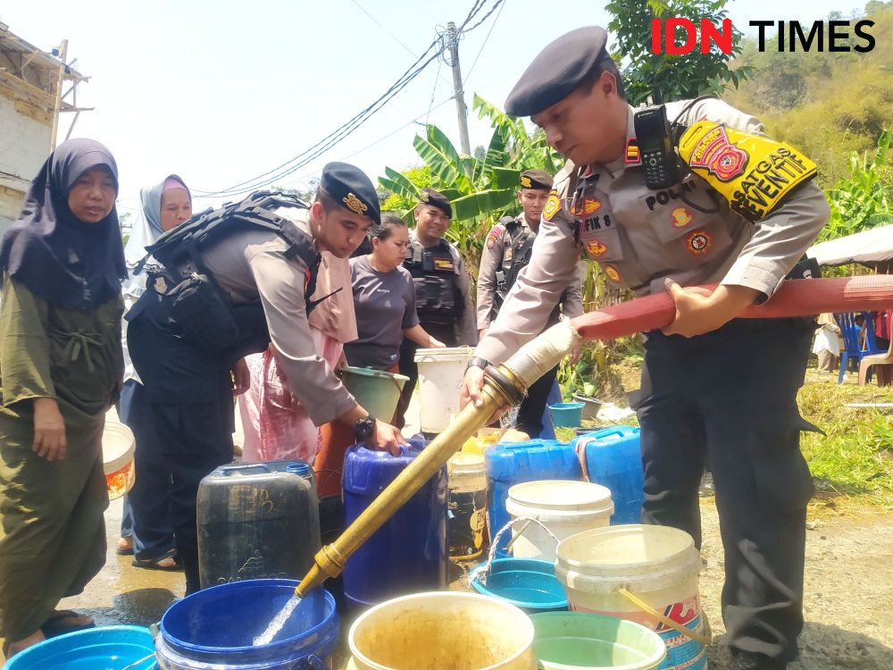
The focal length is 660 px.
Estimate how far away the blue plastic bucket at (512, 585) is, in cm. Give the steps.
Opposite edges: (470, 582), (564, 588)
Actual size: about 34.4 cm
Size in pixels = sqrt((564 - 470)^2 + (588 - 582)^2) = 94 px
Depth = focal length * actual size / size in pixels = 660 * 34.4 / 94 = 241.5 cm
